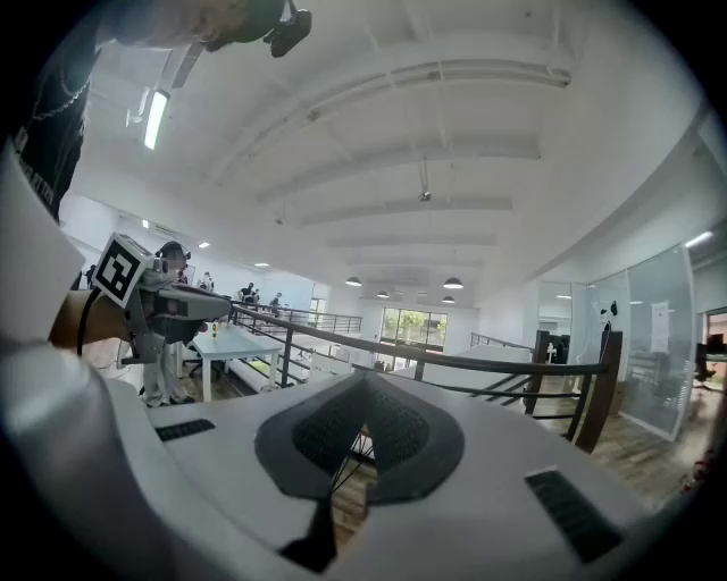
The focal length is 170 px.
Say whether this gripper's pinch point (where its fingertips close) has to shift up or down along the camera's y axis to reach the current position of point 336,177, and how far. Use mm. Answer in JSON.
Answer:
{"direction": "up", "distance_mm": 2122}

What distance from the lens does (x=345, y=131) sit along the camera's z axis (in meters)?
2.058

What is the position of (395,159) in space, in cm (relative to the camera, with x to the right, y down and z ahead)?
(50.1, -208.7, 237.0)

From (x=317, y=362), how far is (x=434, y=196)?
3.843 m

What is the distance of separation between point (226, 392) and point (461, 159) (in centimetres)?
457.1

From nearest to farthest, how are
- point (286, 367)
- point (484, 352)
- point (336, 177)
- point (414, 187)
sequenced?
1. point (286, 367)
2. point (484, 352)
3. point (336, 177)
4. point (414, 187)

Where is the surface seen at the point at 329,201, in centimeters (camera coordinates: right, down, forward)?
(-89.5, -224.0, 409.3)

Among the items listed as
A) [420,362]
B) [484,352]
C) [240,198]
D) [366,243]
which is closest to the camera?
[420,362]

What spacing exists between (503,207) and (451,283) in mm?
2236

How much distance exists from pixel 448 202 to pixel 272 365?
436.1 cm

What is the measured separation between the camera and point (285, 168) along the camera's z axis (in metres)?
2.889

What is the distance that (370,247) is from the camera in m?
6.263

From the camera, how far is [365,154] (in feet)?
8.246

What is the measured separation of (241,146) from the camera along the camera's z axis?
2.025 metres

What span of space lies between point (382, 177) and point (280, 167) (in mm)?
2091

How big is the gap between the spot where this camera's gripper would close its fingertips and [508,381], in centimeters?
314.5

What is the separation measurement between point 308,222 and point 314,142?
2.933 meters

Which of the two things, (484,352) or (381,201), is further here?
(381,201)

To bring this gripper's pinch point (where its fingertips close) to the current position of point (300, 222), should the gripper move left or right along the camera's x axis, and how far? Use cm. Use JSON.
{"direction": "left", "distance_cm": 206.2}

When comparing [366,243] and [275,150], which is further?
[366,243]

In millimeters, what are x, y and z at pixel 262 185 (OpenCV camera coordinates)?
(-2435, -2466, 3395)

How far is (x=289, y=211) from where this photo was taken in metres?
4.674

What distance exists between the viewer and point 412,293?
7450 mm

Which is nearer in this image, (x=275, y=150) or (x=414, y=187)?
(x=275, y=150)

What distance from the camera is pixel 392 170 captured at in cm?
283.5

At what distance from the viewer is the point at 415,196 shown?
11.507 feet

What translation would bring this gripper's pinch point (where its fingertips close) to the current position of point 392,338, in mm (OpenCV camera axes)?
(1224, 2170, 7234)
